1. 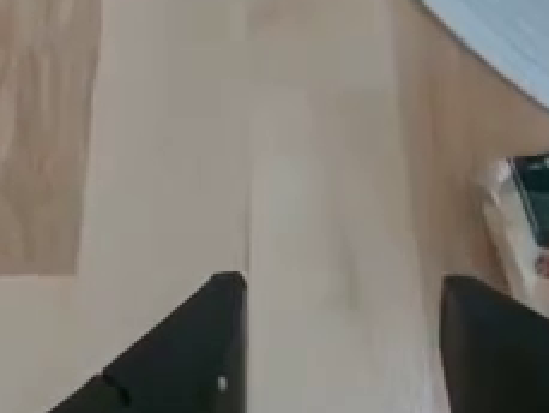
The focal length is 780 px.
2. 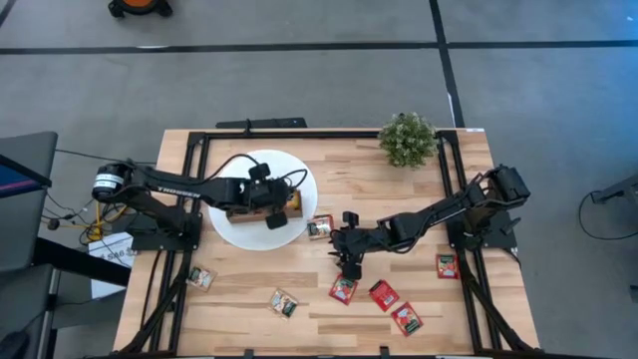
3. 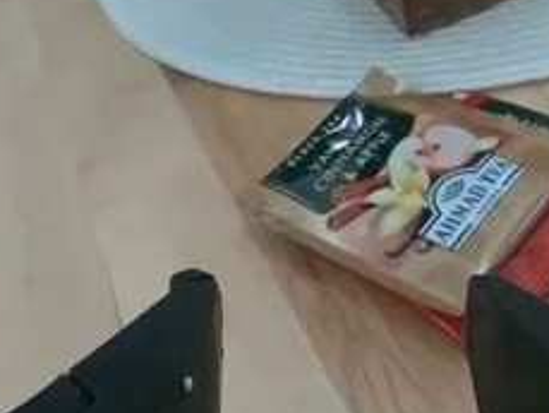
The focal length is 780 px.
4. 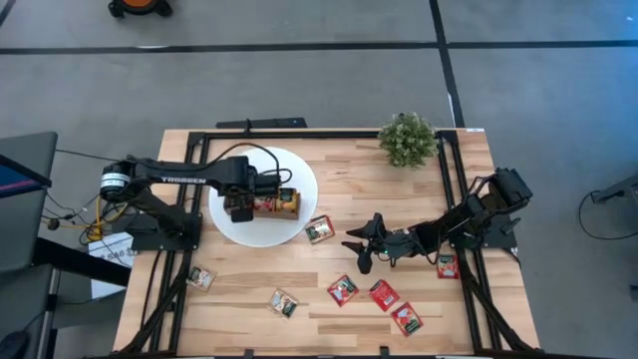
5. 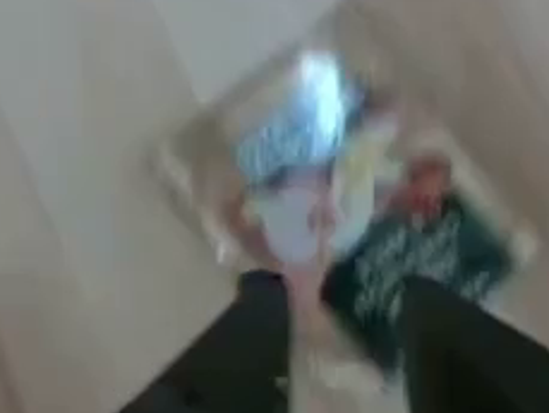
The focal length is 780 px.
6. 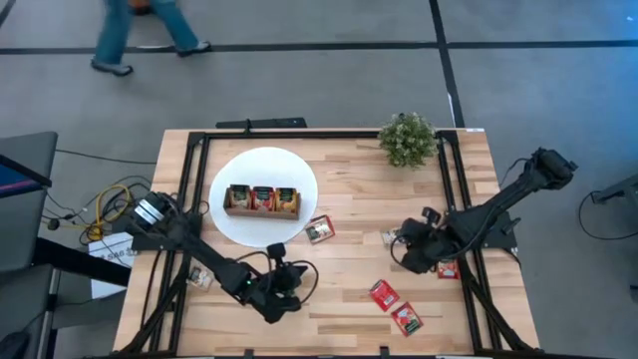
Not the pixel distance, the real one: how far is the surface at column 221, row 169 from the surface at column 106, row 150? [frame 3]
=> around 5 cm
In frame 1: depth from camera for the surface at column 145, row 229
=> around 20 cm
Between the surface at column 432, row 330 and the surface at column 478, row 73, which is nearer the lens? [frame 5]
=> the surface at column 432, row 330
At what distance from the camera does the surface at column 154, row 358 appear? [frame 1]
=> around 8 cm
